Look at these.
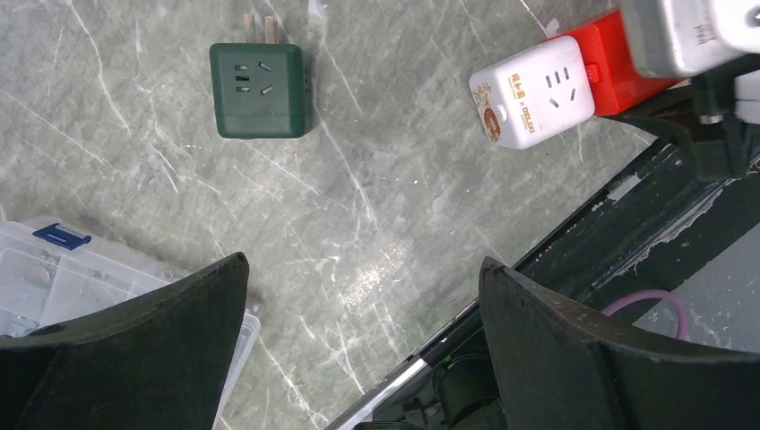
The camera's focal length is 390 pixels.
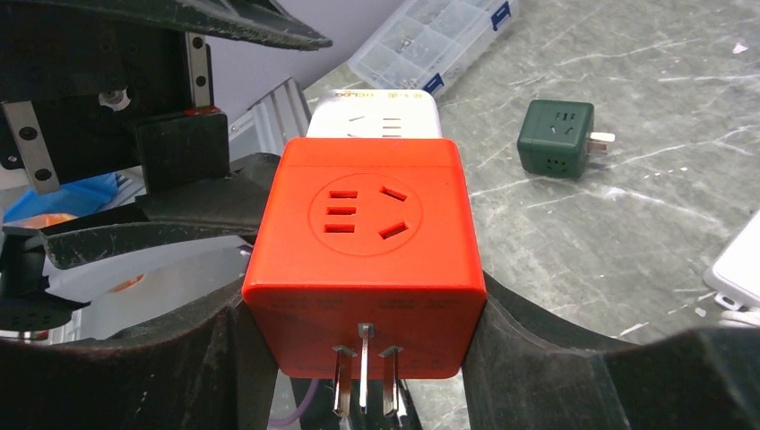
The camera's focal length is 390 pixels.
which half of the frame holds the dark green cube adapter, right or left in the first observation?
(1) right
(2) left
2
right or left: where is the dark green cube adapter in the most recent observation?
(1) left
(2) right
2
